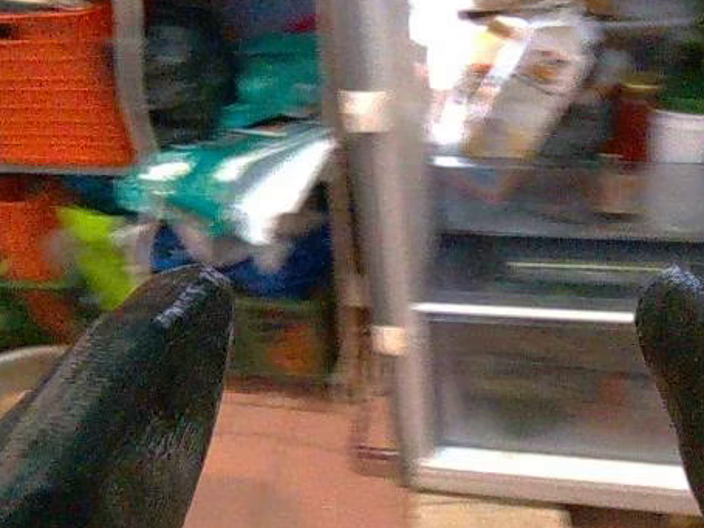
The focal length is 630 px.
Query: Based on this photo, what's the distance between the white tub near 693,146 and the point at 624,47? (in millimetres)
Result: approx. 121 mm
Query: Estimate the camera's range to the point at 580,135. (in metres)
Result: approx. 0.621 m
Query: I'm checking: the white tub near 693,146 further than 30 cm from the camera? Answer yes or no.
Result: yes
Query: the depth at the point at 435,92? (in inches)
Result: approx. 26.3 in
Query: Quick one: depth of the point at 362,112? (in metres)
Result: approx. 0.517 m
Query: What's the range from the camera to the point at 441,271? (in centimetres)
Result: approx. 69.8 cm
